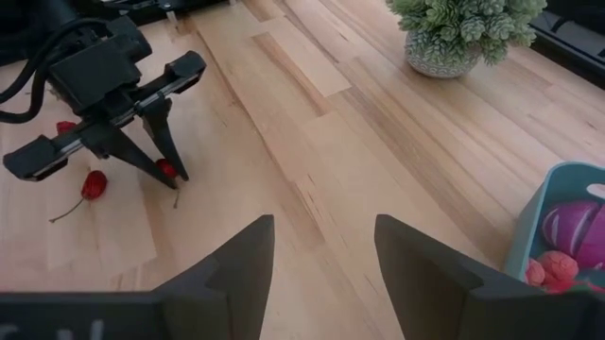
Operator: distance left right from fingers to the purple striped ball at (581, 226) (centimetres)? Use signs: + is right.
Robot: 19.9
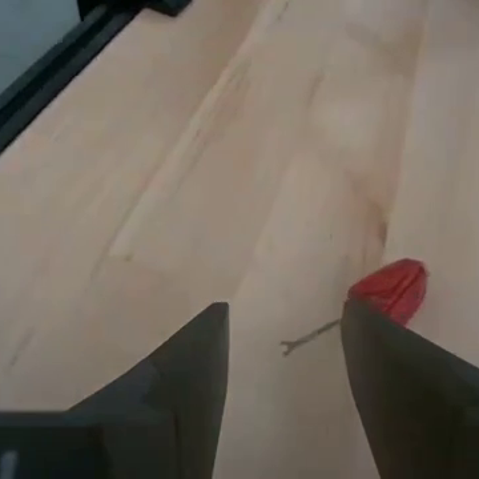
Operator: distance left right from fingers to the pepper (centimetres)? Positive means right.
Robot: 3.6
